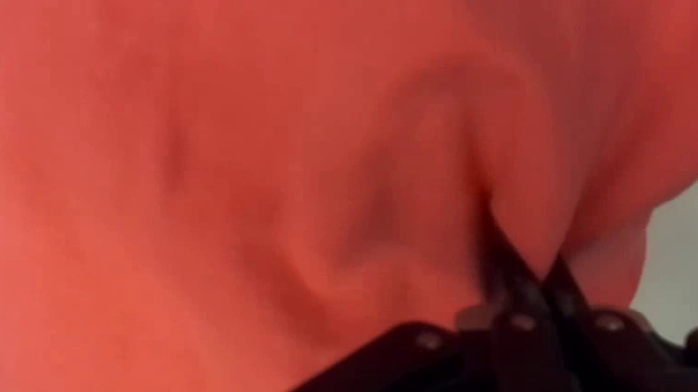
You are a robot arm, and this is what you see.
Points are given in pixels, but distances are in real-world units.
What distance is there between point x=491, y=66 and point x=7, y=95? 12.2 centimeters
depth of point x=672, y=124 16.6 centimeters
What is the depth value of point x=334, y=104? 15.9 centimeters
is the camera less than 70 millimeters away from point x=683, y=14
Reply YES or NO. NO
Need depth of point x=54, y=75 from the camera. 17.7 centimeters
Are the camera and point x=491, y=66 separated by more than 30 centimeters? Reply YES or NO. NO
